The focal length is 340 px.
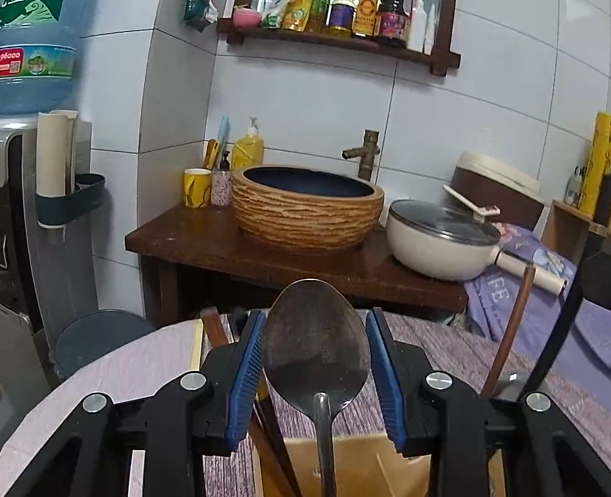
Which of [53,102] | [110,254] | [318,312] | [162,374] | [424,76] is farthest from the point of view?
[424,76]

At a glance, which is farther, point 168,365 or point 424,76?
point 424,76

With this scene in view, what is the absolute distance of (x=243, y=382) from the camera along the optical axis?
83 millimetres

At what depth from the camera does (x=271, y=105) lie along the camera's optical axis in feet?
3.31

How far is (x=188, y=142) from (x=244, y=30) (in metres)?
0.38

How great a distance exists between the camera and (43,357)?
2.049ft

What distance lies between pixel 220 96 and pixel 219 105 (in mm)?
34

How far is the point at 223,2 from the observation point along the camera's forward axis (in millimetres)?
866

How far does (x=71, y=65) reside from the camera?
1.871 feet

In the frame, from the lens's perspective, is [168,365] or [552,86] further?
[552,86]

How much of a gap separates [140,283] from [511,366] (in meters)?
0.86

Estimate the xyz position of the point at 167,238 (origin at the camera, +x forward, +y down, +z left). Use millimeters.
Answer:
(735, -21, 316)

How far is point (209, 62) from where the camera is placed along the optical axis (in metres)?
0.93

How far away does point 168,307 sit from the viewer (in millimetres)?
793

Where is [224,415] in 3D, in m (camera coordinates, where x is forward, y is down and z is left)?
(0.072, 0.039, 0.019)

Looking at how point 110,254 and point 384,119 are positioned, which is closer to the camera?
point 110,254

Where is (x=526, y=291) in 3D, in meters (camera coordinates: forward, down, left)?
(0.176, 0.028, -0.135)

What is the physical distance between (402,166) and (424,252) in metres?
0.45

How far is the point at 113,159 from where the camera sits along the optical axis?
71.3 cm

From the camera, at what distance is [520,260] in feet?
2.07

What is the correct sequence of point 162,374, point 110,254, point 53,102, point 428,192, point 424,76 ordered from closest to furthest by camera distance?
1. point 162,374
2. point 53,102
3. point 110,254
4. point 424,76
5. point 428,192

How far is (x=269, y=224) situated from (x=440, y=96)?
2.303ft

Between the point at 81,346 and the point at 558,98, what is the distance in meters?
1.65
